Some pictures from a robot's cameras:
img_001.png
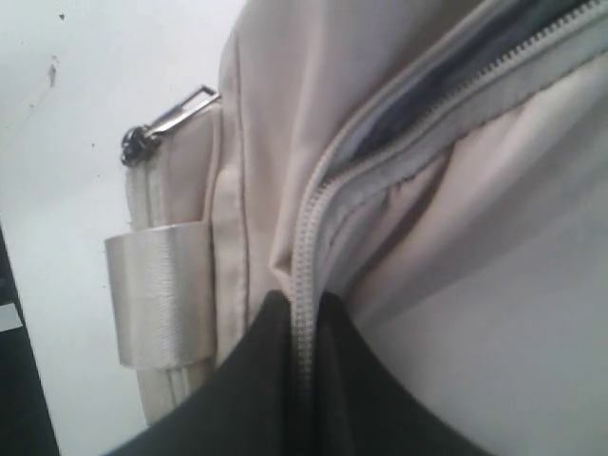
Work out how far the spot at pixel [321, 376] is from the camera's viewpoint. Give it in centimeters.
8.3 centimetres.

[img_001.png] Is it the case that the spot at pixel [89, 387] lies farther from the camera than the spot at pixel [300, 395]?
Yep.

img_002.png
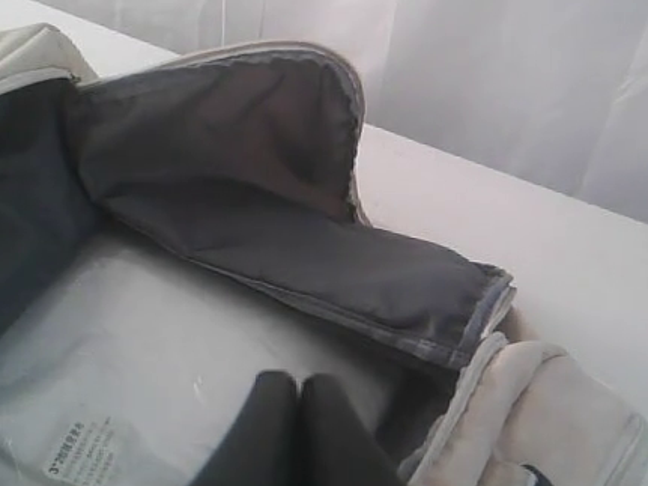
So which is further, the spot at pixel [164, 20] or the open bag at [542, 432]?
The spot at pixel [164, 20].

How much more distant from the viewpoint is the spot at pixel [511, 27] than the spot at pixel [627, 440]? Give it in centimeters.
40.5 centimetres.

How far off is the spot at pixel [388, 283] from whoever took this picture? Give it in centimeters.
43.7 centimetres.

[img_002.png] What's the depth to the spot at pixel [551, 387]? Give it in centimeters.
35.3 centimetres.

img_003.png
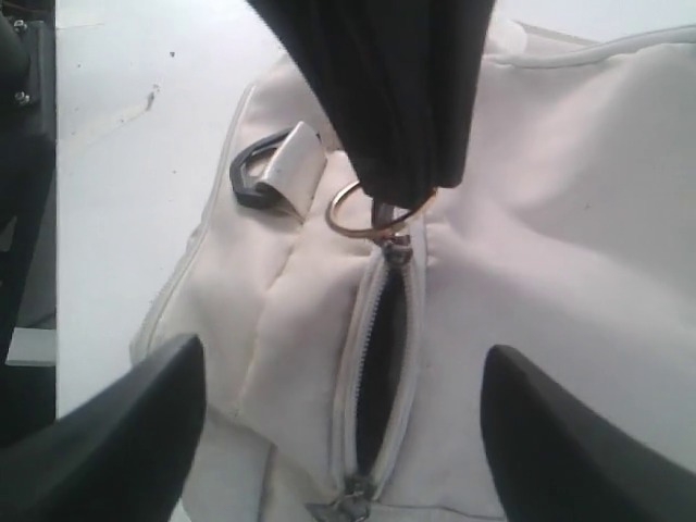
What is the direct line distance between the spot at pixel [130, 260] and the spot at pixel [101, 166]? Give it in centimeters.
7.8 centimetres.

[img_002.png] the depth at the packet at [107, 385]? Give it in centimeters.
39.1 centimetres.

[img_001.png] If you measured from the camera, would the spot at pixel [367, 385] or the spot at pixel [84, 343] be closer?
The spot at pixel [367, 385].

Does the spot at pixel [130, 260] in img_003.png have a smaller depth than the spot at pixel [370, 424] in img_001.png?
Nope.

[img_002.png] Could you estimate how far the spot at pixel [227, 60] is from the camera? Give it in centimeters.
47.5 centimetres.

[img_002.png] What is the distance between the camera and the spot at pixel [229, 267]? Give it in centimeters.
44.8 centimetres.

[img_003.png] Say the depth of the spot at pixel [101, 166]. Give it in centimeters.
37.7 centimetres.

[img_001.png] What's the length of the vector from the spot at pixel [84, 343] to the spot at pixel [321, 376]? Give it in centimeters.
23.0 centimetres.

